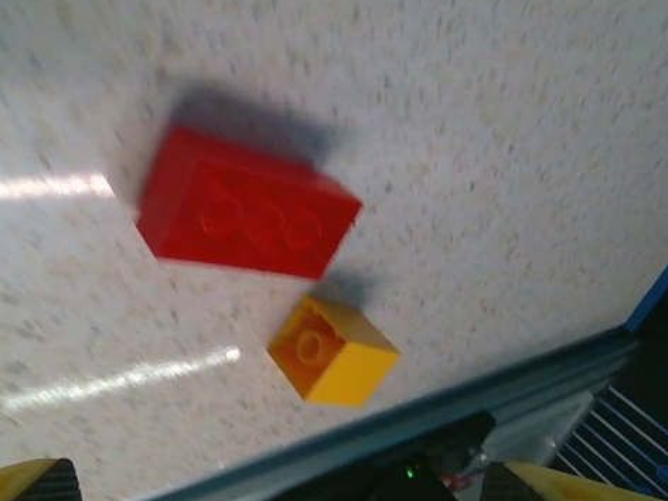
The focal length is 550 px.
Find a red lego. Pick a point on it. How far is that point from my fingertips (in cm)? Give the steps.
Where the fingertips would meet: pixel (279, 487), depth ≈ 9.3 cm
Red lego: pixel (229, 204), depth ≈ 15.2 cm
Ahead = object depth - fingertip depth = 15.2 - 9.3 = 5.9 cm
Right of the fingertips ≈ -1.3 cm
Down from the fingertips ≈ -5.6 cm
Total distance = √(ahead² + right² + down²) = √(5.9² + (-1.3)² + (-5.6)²) = 8.2 cm
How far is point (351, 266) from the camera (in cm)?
23.3
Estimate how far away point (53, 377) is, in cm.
18.7
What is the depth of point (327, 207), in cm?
17.1
